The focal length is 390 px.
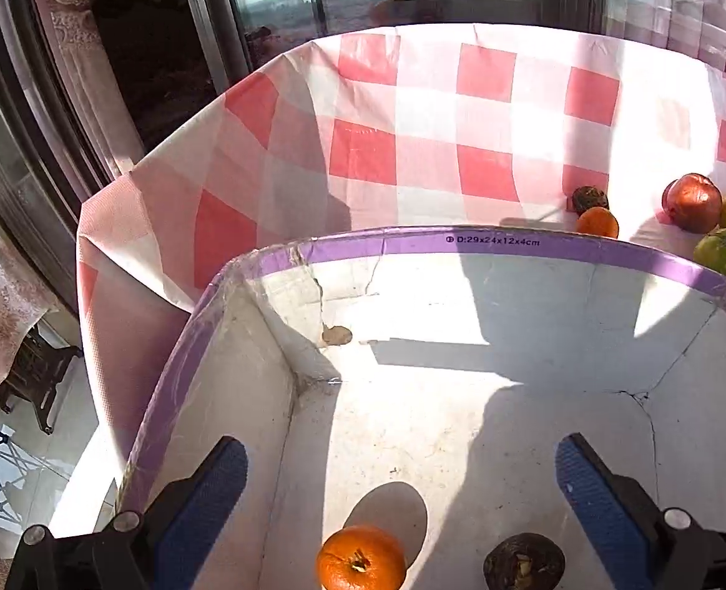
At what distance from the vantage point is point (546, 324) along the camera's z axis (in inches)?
7.13

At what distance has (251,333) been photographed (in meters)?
0.19

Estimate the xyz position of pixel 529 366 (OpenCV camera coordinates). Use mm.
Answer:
(97, 41, 208)

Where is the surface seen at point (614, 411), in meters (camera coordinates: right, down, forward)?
(0.158, 0.071, 0.197)

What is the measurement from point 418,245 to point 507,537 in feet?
0.53

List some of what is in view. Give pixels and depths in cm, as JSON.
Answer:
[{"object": "cloth", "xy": [638, 198], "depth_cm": 32.5}, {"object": "red apple-like fruit", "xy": [693, 202], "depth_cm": 26.6}, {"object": "dark brown wrinkled fruit", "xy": [523, 569], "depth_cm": 13.6}, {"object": "bright orange mandarin", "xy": [361, 564], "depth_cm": 14.5}]

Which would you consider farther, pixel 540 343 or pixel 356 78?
pixel 356 78

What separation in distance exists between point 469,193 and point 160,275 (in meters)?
0.25

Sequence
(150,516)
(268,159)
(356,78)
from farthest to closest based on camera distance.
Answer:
(356,78) > (268,159) > (150,516)

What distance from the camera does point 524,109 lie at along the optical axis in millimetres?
321

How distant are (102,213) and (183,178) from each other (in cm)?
5.4

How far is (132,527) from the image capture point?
0.06 meters

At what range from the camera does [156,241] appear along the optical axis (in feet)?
0.46

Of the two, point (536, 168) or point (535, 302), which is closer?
point (535, 302)

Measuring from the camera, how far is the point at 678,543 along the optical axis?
43 mm

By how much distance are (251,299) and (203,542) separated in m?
0.12

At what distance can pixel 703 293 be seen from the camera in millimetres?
125

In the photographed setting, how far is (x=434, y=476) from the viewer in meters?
0.20
